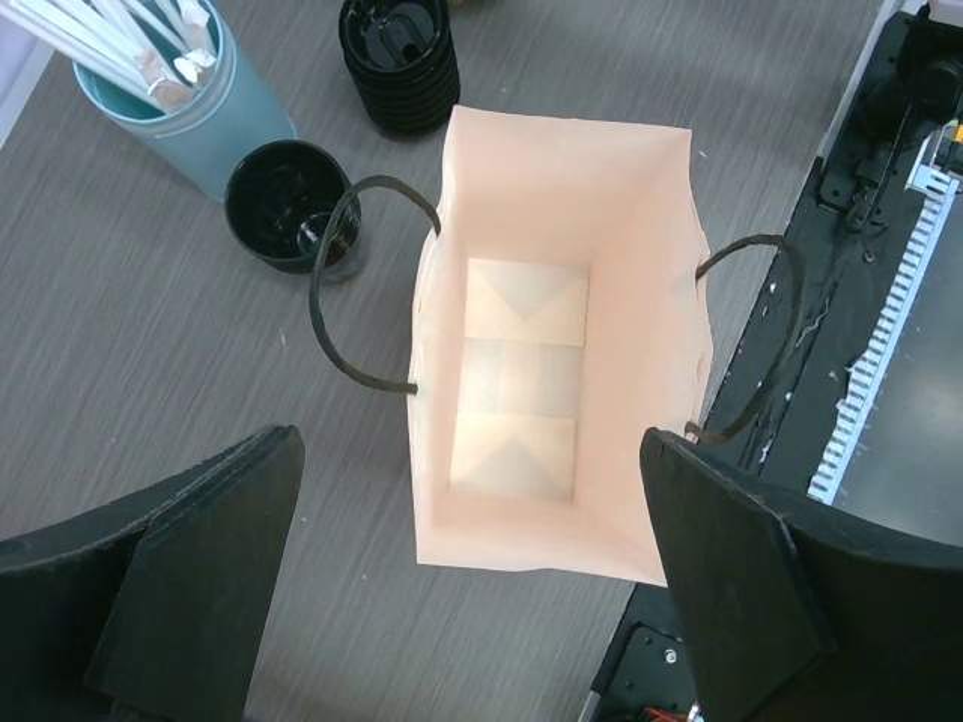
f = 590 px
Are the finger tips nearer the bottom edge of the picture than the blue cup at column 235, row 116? Yes.
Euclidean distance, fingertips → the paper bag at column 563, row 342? Approx. 389 millimetres.
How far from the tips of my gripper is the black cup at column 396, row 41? Approx. 433 millimetres.
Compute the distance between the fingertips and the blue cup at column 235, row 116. Approx. 394 millimetres.
